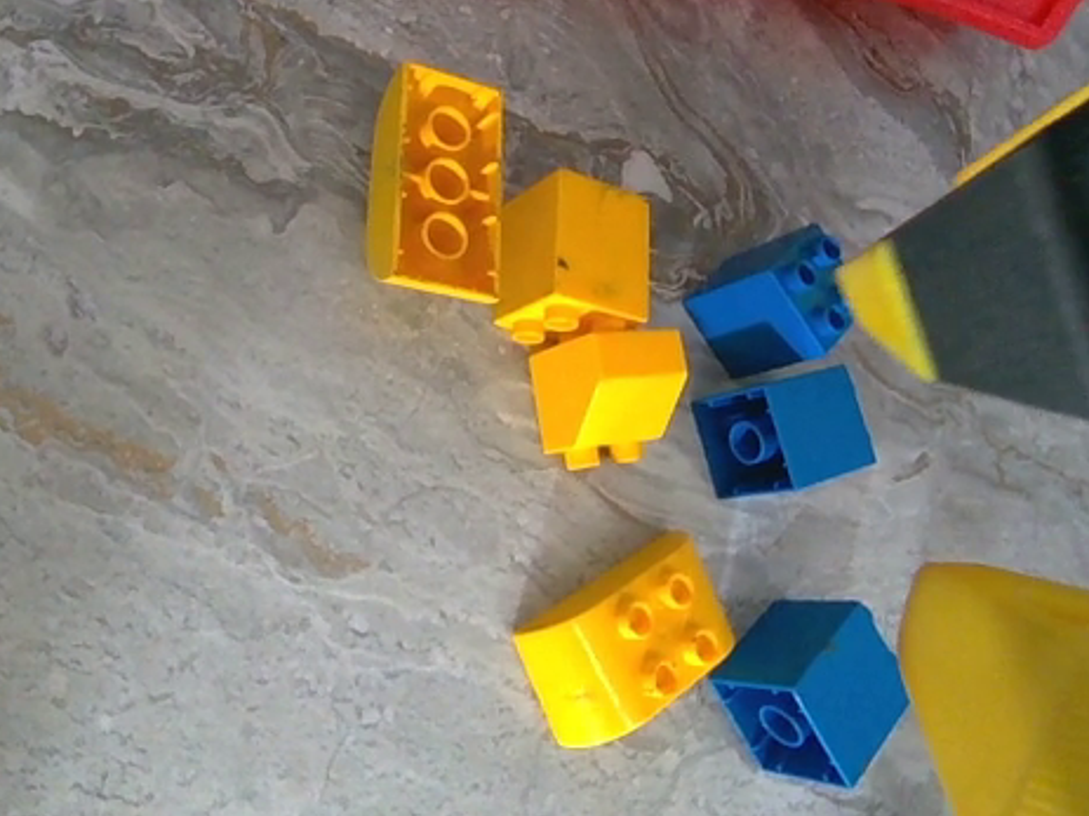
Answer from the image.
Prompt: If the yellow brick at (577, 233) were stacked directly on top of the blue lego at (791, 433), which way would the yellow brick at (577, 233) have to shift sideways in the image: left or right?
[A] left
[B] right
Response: B

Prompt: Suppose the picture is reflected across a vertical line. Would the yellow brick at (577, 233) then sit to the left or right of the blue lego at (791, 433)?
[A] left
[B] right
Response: B

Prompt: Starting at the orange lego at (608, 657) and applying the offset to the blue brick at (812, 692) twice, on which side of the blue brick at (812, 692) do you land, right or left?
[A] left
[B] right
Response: B

